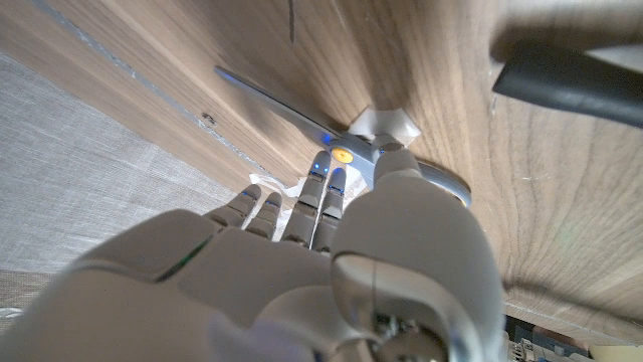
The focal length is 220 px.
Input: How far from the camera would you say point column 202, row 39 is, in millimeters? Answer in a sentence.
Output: From the viewpoint of this photo, point column 202, row 39 is 133 mm away.
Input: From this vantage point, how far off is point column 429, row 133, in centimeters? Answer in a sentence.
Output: The camera sees point column 429, row 133 at a depth of 13.0 cm.
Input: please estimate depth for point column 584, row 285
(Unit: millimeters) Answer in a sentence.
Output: Seen from the camera, point column 584, row 285 lies at a depth of 243 mm.
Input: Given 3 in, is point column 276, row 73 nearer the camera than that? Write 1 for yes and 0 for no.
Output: 0
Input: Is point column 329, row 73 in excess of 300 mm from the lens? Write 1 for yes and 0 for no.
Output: 0
